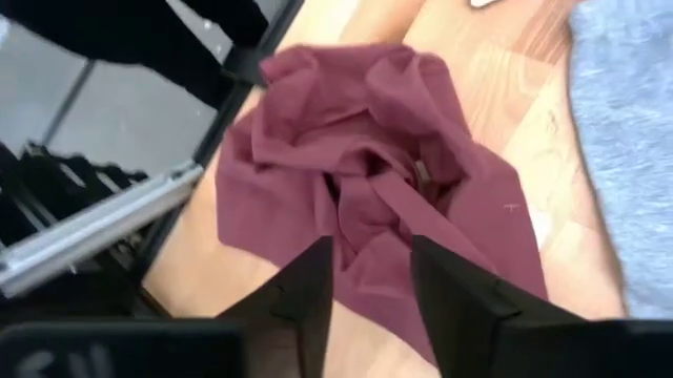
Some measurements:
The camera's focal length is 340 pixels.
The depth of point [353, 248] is eighteen centimetres.
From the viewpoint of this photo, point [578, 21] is nineteen centimetres away.
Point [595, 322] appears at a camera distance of four centimetres.
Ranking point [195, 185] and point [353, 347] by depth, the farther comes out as point [195, 185].
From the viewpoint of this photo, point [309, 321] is seven centimetres away.
